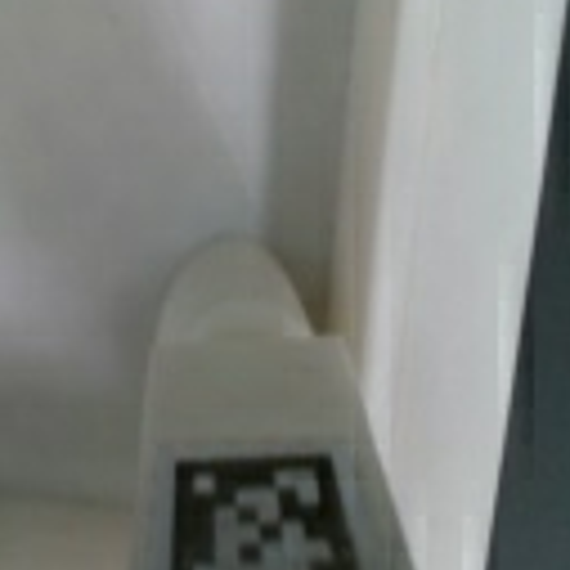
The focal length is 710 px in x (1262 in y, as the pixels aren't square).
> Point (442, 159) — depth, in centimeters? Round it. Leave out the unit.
12
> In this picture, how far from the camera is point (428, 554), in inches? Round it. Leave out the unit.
5
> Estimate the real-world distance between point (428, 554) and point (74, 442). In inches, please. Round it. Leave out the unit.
3
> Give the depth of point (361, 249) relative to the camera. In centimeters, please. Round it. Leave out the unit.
13
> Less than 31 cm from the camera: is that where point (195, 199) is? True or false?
true
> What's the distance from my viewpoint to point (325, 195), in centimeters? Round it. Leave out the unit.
15
